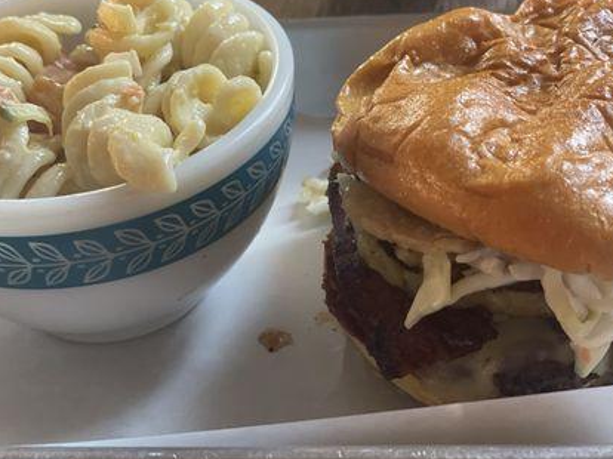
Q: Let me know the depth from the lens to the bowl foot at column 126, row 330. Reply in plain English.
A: About 43.8 centimetres from the camera.
